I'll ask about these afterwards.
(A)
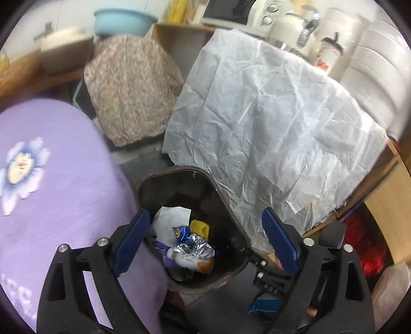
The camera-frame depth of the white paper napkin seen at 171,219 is 48 cm.
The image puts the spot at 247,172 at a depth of 58 cm.
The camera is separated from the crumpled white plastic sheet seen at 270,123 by 44 cm.
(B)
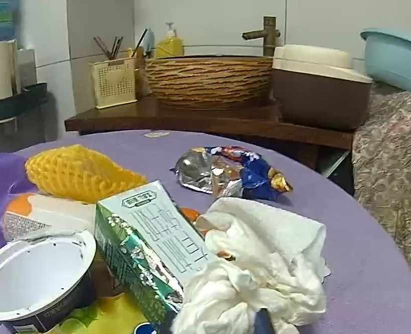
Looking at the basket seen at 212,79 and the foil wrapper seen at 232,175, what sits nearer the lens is the foil wrapper.
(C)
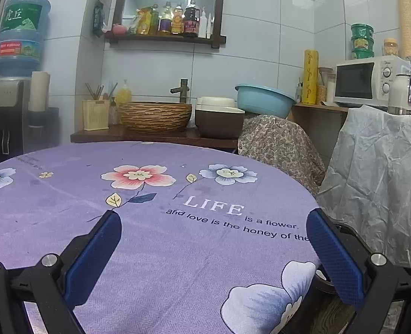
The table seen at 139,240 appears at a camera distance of 27 cm.
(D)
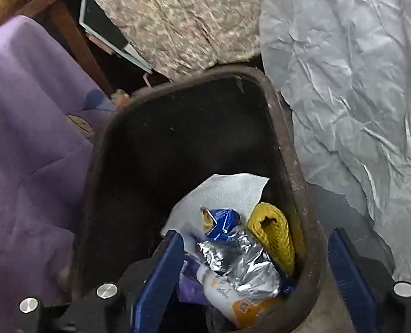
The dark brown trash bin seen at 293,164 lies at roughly 22 cm from the camera.
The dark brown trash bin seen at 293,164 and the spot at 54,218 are 22 cm apart.
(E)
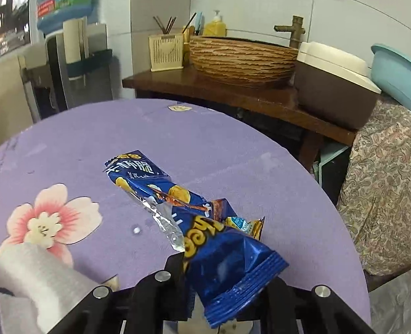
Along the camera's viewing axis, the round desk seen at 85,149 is 30 cm out.
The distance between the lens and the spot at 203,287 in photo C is 21 cm.
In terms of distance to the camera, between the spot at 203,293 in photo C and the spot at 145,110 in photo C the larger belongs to the spot at 145,110 in photo C.
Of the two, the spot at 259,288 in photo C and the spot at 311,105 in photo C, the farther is the spot at 311,105 in photo C.
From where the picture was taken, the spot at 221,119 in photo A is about 57 cm away.
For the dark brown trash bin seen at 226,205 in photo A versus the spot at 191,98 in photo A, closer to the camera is the dark brown trash bin seen at 226,205 in photo A.
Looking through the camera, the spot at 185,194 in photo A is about 48 cm away.
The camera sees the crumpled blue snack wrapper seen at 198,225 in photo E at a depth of 9 cm.
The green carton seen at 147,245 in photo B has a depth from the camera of 15 cm.
